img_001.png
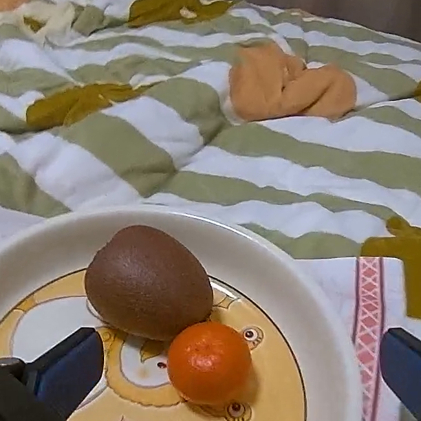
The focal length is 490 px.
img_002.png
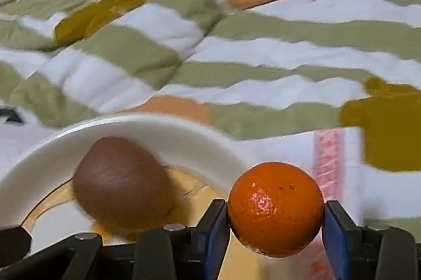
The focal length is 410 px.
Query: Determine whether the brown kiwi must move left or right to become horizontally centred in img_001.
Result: right
